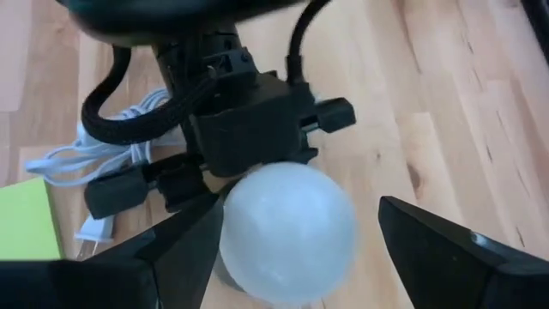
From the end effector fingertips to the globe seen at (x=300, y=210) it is 0.008 m.
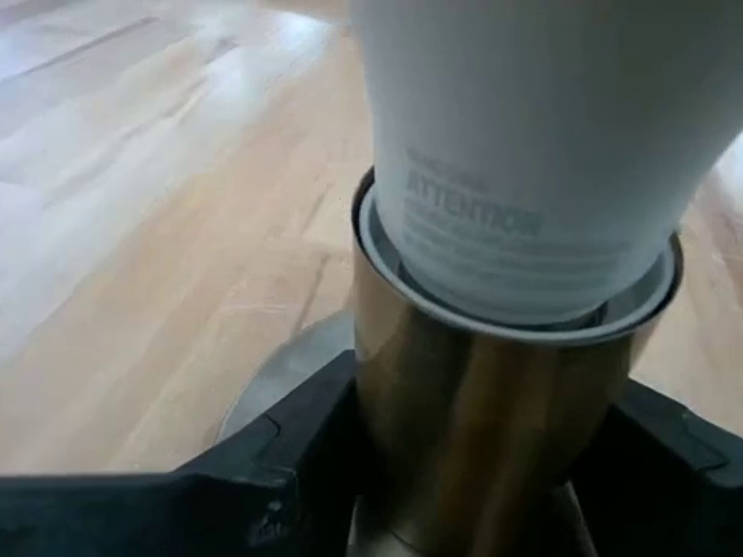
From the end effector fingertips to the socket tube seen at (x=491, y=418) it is 0.046 m.
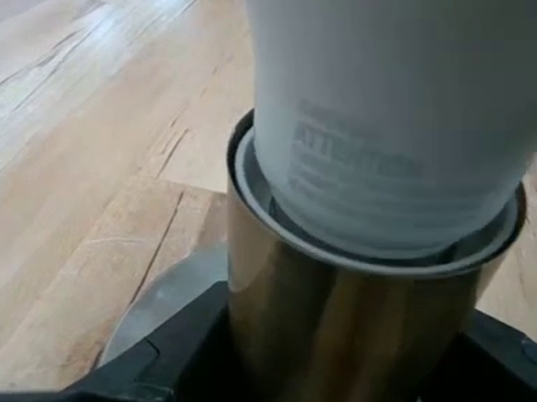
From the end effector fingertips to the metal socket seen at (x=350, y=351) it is 0.044 m.
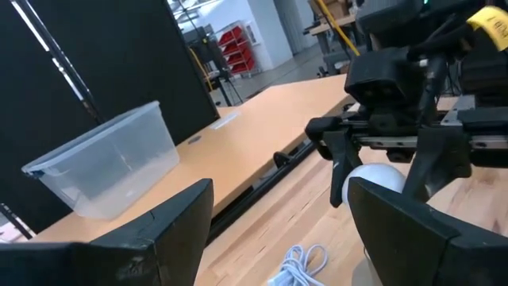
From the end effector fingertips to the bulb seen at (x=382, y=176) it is 0.151 m.
